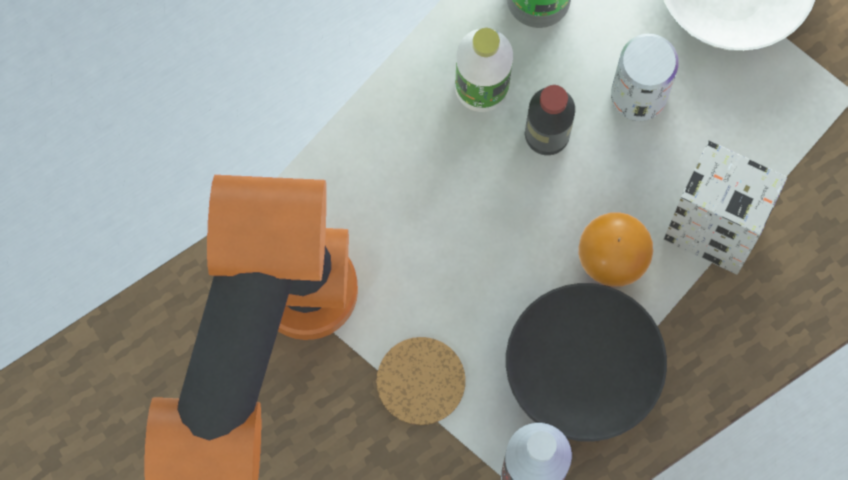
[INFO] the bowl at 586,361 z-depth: 257 cm
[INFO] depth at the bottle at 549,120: 253 cm
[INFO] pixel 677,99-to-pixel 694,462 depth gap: 83 cm
